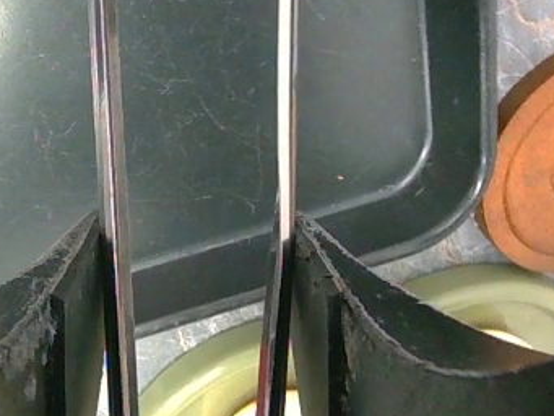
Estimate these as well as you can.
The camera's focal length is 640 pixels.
* **nearer of point [328, 372] and point [458, 8]:** point [328, 372]
* **sensor-to-point [338, 330] distance:** 4 inches
* **d(point [502, 36], point [54, 130]):** 7 inches
* **point [28, 277] distance from lens:** 4 inches
* **camera range to point [502, 36]:** 10 inches
